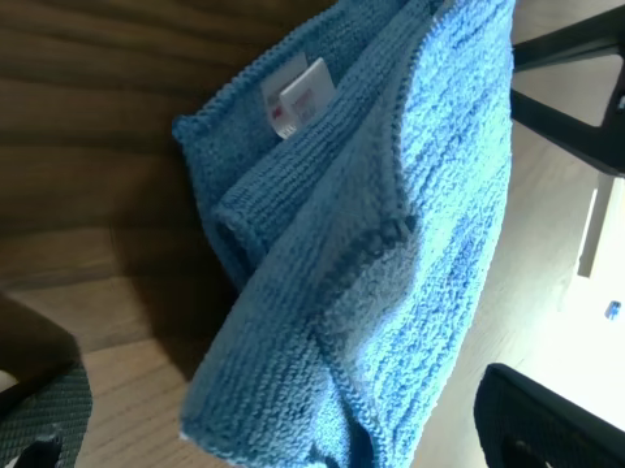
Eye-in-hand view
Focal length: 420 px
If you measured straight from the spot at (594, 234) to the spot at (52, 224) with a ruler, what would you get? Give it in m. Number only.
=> 1.227
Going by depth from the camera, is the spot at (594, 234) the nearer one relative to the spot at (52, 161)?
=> No
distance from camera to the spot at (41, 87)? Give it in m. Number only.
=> 0.075
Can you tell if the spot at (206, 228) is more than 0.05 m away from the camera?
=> Yes
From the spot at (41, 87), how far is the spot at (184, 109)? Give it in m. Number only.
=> 0.032
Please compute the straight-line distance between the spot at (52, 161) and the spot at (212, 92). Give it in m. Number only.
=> 0.043
